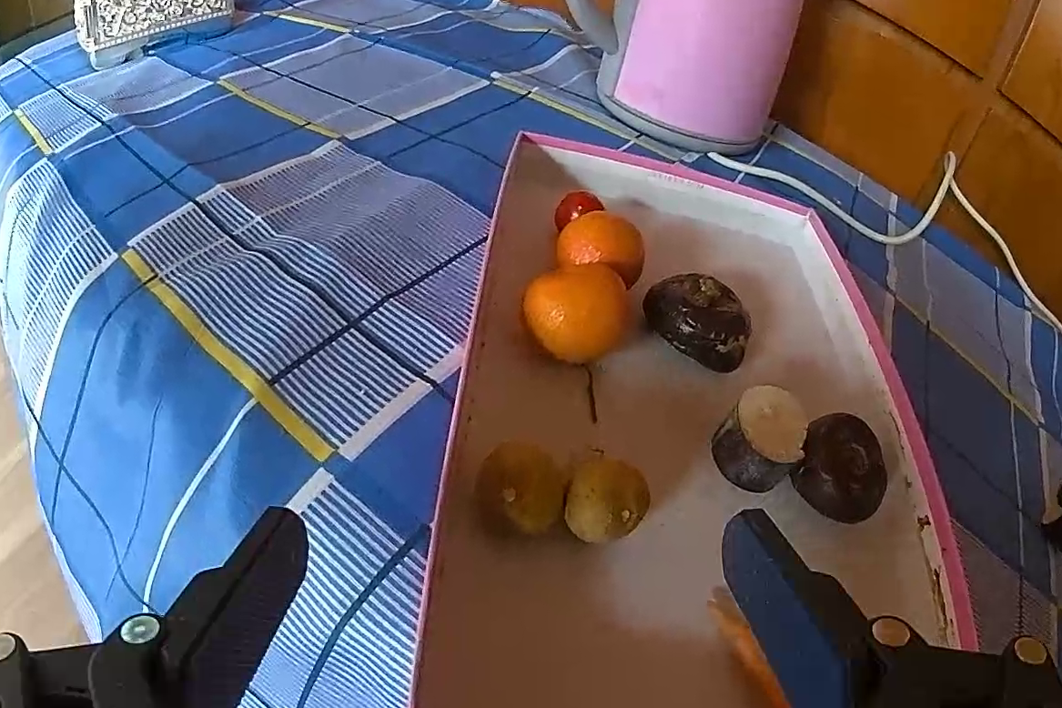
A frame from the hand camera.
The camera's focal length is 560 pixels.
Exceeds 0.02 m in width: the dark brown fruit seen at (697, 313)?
yes

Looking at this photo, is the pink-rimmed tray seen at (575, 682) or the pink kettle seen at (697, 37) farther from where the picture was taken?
the pink kettle

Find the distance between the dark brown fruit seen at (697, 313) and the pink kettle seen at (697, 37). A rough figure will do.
0.24 m

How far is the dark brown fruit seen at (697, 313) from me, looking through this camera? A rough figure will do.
0.22 m

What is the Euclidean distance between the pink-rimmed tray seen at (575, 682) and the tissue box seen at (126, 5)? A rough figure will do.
0.63 m

